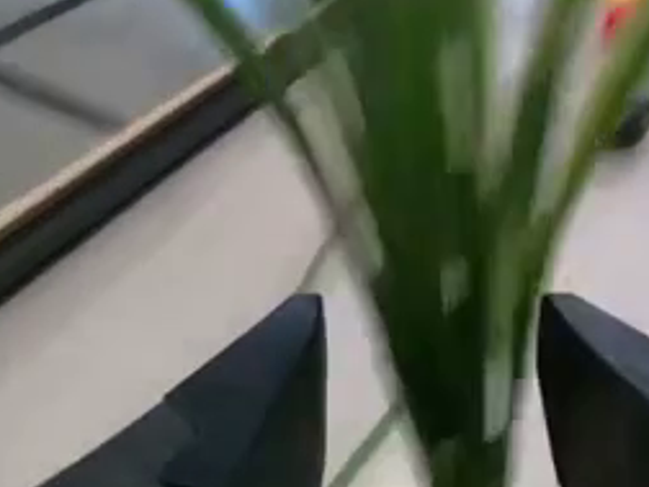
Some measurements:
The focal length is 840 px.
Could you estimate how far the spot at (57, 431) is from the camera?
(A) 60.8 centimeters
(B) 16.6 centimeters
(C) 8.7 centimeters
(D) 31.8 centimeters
D
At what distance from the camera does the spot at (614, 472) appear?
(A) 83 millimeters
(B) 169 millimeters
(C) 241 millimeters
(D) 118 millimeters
A
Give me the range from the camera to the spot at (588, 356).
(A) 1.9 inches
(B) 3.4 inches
B
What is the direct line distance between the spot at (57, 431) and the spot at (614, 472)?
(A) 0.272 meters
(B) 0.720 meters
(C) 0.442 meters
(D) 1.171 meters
A
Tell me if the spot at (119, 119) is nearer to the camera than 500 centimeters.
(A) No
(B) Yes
B
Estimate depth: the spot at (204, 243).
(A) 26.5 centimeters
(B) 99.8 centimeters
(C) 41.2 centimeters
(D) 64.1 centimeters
C
